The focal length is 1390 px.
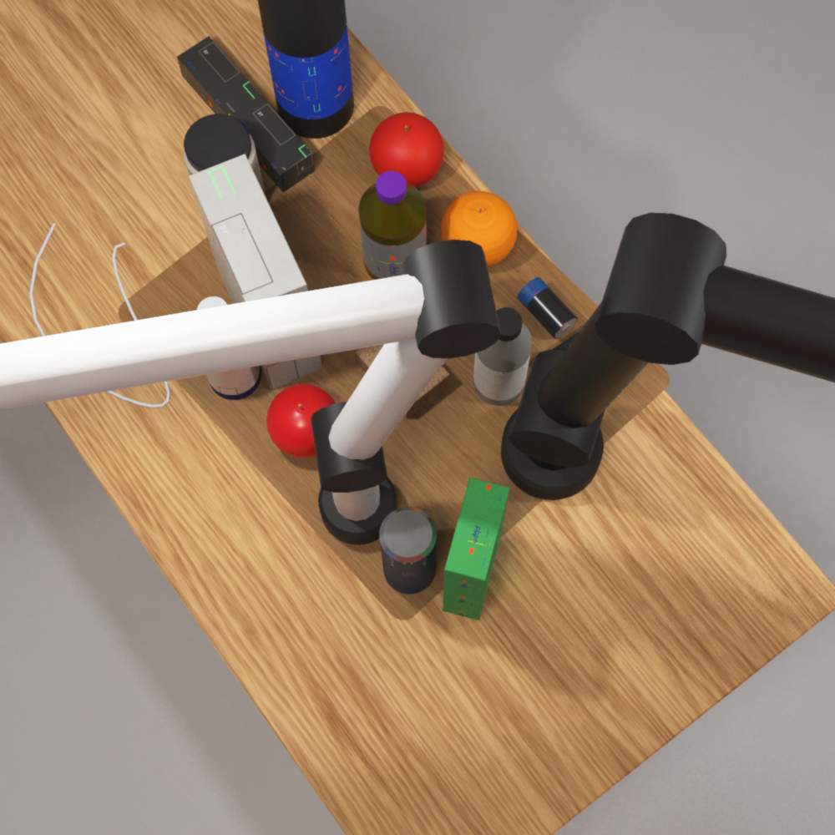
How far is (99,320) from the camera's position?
150.1 centimetres

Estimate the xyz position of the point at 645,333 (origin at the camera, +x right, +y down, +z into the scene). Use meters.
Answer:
(0.167, -0.062, 1.017)

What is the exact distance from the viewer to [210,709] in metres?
2.117

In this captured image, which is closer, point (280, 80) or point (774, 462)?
point (280, 80)

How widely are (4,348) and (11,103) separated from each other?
0.713 m

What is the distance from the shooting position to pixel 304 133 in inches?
61.80

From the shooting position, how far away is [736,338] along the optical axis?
3.350 ft

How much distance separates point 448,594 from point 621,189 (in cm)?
129.1

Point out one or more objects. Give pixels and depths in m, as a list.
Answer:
- box [474, 548]: 1.235 m

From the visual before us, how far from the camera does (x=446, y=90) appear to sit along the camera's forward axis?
8.199ft

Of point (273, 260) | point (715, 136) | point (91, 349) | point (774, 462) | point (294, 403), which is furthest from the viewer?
point (715, 136)

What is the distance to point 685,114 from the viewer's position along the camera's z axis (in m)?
2.478

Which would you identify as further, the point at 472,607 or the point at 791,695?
the point at 791,695

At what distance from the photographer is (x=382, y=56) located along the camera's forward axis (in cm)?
252.5

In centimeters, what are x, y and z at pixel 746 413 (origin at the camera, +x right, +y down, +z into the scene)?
(54.1, -0.6, 227.8)

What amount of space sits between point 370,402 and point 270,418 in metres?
0.307

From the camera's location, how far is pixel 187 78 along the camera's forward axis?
1591mm

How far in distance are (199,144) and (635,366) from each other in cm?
56.1
